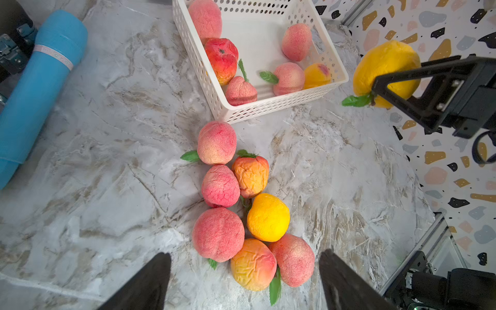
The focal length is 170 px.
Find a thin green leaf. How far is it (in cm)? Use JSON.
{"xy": [267, 75], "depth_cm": 38.9}
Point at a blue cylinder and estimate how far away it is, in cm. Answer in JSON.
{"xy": [61, 40], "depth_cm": 23.0}
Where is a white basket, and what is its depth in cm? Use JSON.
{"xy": [255, 22], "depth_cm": 44.3}
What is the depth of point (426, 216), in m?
0.554
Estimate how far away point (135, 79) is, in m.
0.295
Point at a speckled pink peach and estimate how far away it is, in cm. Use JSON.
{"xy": [221, 193], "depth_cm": 24.6}
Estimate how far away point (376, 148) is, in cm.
53.3
